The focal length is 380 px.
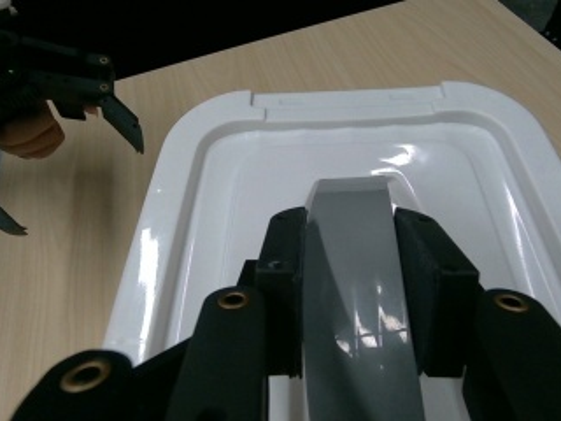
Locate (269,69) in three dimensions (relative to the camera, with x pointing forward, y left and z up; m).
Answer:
(0.442, 0.012, 0.163)

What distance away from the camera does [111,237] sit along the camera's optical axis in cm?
34.3

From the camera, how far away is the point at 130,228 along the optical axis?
13.58 inches

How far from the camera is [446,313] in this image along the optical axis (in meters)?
0.068

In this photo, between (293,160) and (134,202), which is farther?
(134,202)

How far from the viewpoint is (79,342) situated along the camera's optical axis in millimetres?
292

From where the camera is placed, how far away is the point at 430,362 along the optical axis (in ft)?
0.235

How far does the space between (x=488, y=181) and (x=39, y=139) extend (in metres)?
0.314

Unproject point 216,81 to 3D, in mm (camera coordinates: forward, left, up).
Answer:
(444, 73, 148)

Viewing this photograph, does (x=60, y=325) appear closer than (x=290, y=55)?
Yes

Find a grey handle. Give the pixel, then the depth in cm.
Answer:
(358,290), 8.0 cm

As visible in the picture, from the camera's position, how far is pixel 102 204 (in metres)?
0.366

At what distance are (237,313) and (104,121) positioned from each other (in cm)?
42.9

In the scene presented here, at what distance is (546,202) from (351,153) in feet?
0.264

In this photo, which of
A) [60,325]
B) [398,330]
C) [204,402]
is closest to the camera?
[204,402]

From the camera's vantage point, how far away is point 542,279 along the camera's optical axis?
122 millimetres

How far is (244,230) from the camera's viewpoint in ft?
0.532

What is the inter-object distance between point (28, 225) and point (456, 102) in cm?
37.2
